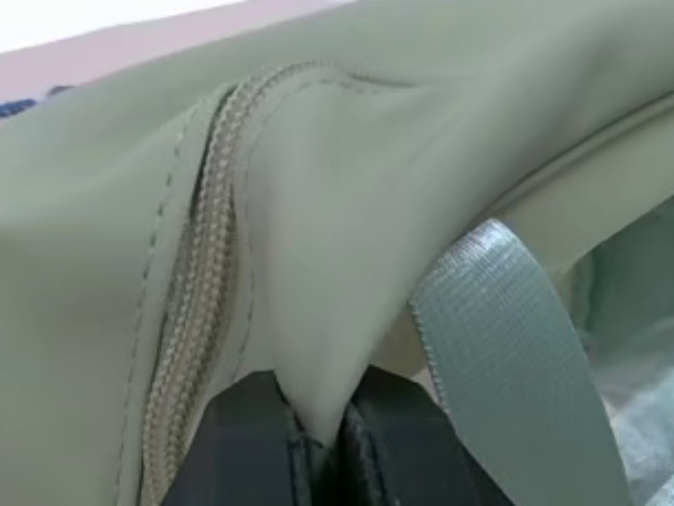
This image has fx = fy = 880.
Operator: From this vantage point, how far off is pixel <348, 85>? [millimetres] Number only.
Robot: 110
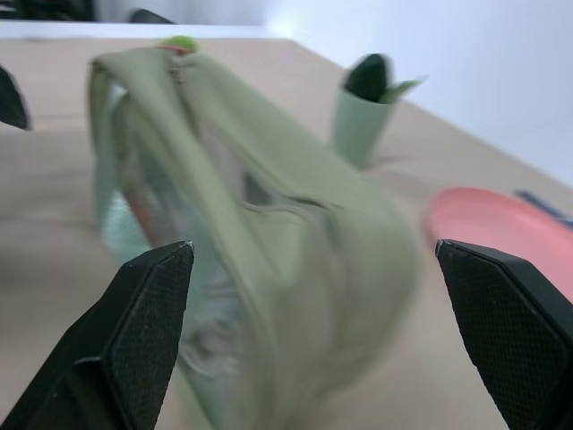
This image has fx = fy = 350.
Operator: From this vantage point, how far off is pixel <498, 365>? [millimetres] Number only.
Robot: 74
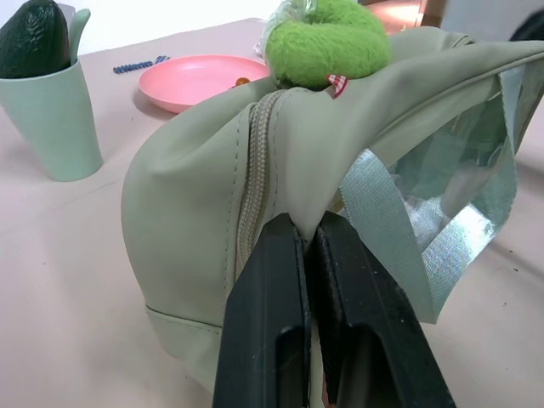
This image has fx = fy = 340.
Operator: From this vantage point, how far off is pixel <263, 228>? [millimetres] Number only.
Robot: 87
